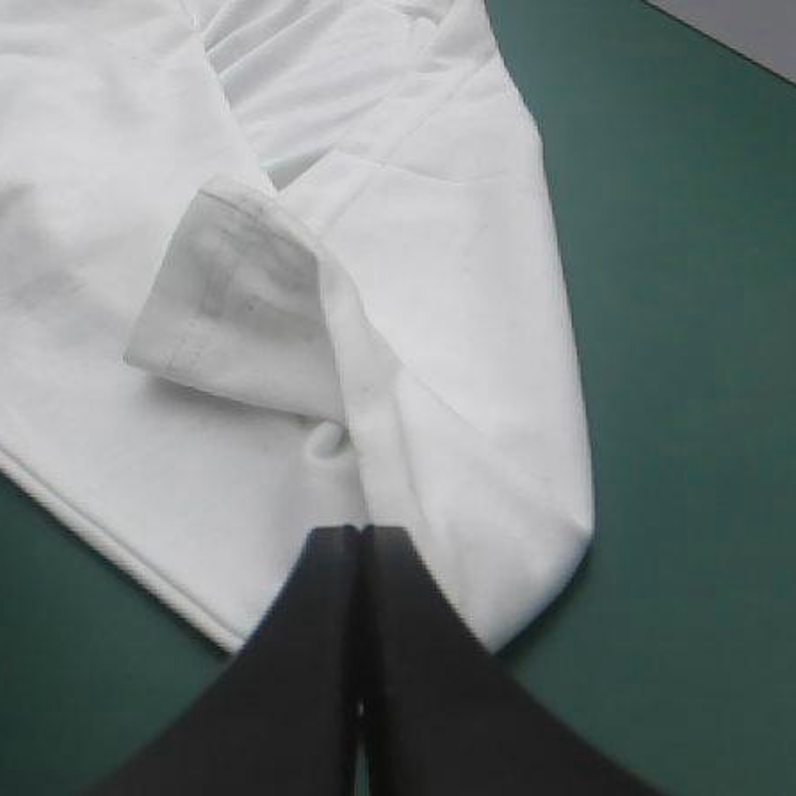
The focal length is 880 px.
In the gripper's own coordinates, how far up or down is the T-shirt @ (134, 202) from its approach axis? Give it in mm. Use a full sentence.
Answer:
The up/down offset of the T-shirt @ (134, 202) from the tool axis, in the gripper's frame, is 16 mm up.
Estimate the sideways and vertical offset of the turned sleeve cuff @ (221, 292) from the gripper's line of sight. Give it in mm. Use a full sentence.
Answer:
Along its own axes, the gripper should go toward the turned sleeve cuff @ (221, 292) by 37 mm to the left and 0 mm up.
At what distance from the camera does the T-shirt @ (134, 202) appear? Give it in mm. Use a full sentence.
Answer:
The range from the camera to the T-shirt @ (134, 202) is 305 mm.
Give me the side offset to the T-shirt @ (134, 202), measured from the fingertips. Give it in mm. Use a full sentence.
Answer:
Measured sideways from the fingers, the position of the T-shirt @ (134, 202) is 74 mm to the left.
